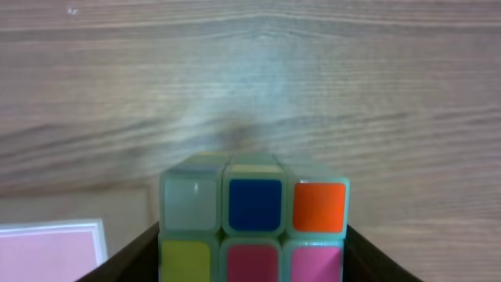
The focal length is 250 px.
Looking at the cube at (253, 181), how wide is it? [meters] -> 0.017 meters.
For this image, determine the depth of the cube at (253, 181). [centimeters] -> 7.1 centimeters.
